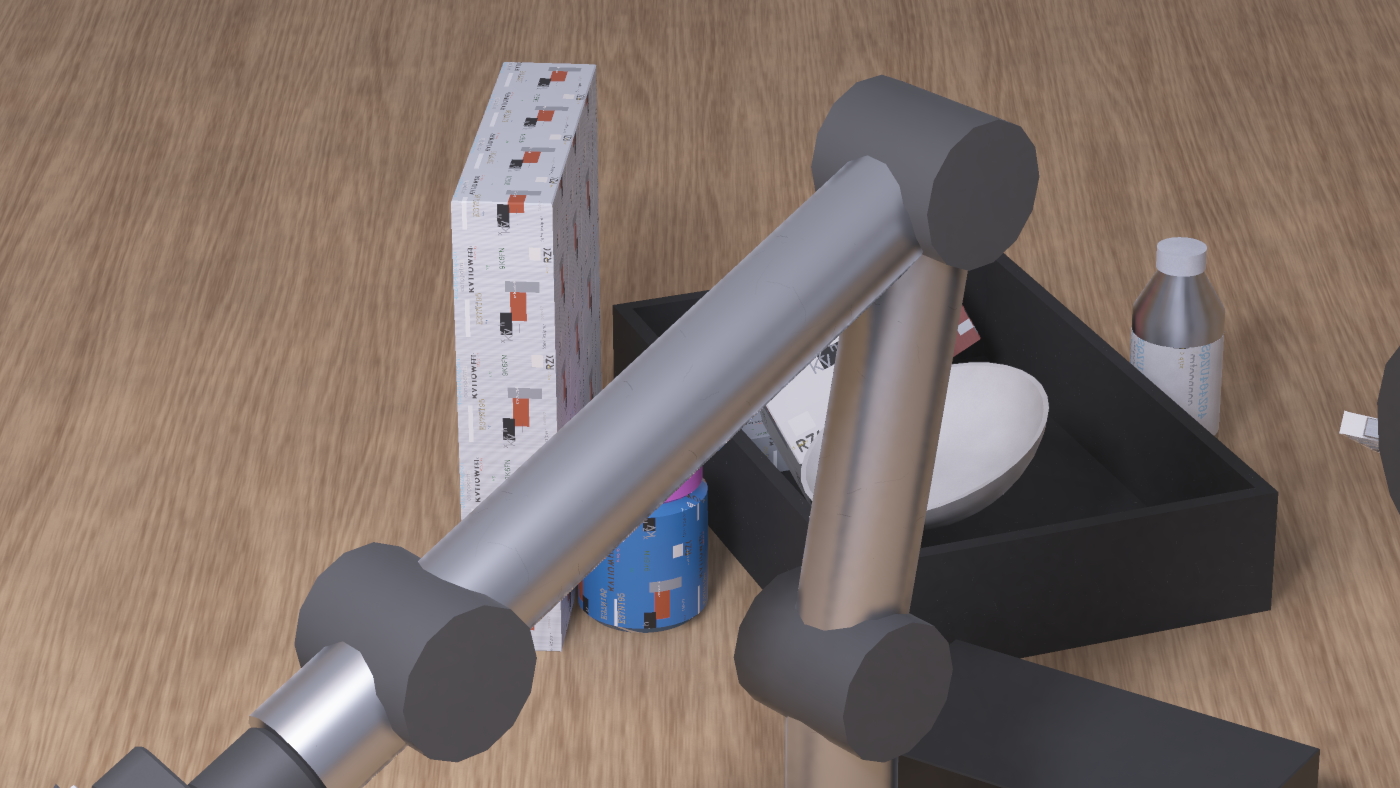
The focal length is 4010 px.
nearer of the point at (151, 212) and the box near (527, 280) - The box near (527, 280).
depth to the bottle near (1181, 331) - 241 cm.
the point at (1329, 571) distance from viewpoint - 232 cm.
camera range to the point at (381, 453) - 247 cm.
sensor-to-point at (657, 232) distance - 278 cm.
camera distance the point at (778, 84) minus the point at (808, 578) - 120 cm.
the point at (803, 696) distance to camera - 184 cm.
